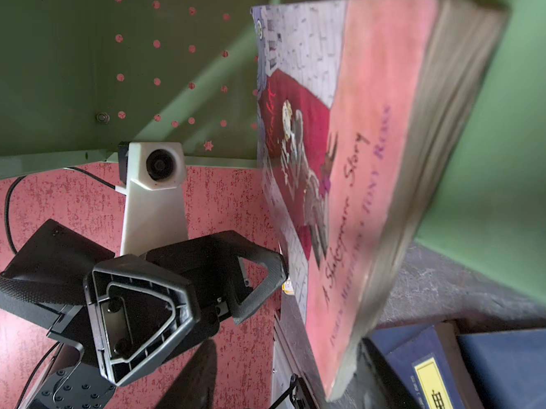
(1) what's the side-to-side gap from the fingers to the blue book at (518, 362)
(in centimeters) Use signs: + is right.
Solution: 13.0
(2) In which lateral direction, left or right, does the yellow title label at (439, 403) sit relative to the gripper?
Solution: right
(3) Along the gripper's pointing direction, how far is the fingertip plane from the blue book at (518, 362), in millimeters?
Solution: 38
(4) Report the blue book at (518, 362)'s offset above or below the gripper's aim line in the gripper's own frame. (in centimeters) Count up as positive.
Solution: -5.5
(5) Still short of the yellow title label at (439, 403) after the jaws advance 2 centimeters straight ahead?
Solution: yes
